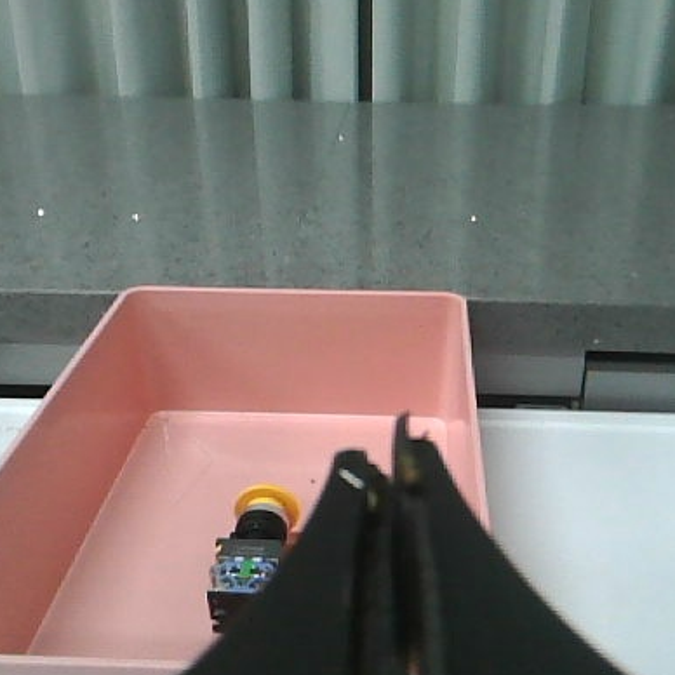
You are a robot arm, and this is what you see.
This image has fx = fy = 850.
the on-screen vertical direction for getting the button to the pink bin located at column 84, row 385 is up
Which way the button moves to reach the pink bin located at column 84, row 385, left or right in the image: left.
